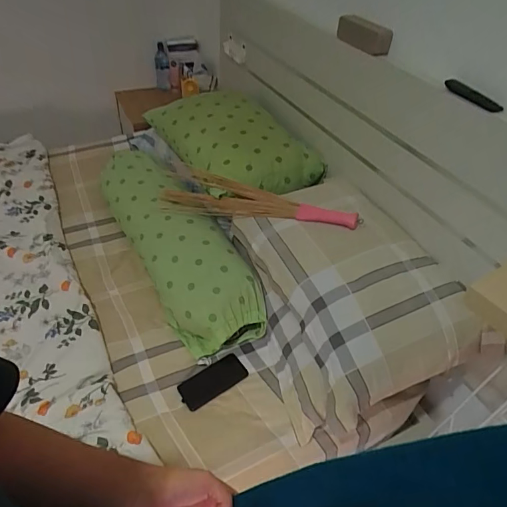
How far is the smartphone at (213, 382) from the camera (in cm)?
98.7
